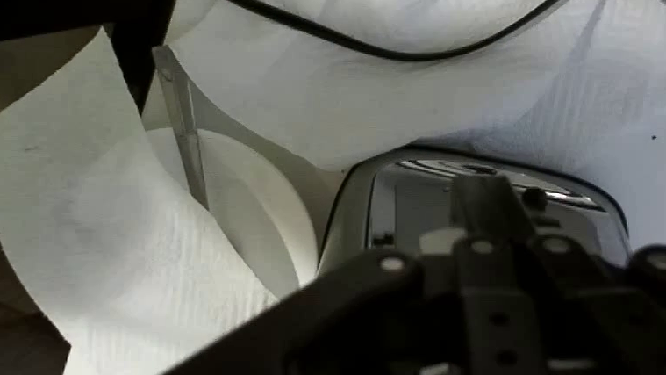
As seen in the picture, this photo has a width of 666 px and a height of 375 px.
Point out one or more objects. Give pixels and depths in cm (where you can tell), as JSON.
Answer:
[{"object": "white bowl", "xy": [279, 205], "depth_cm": 43.2}, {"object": "black cord", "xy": [406, 57]}]

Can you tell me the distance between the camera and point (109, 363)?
48.6 centimetres

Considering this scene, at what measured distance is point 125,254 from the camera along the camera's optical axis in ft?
1.48

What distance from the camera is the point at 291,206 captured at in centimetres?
42.7

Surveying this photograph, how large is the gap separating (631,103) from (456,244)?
291 mm

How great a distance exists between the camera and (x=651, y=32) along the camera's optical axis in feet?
1.16

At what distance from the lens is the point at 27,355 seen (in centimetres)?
109.6

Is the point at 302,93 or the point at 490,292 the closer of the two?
the point at 490,292

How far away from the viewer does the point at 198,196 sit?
0.43 m

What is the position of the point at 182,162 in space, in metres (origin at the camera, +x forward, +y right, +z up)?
(0.420, -0.097, 0.016)

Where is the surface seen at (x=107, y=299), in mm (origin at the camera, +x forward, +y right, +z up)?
(464, -157, -77)

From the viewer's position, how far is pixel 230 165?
423 millimetres

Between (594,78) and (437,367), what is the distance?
29.2 centimetres

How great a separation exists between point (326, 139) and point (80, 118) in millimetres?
170

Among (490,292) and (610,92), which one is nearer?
(490,292)

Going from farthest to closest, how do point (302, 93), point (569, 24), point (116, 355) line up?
1. point (116, 355)
2. point (302, 93)
3. point (569, 24)

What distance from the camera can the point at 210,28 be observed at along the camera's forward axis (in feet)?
1.30

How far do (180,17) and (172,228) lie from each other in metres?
0.14
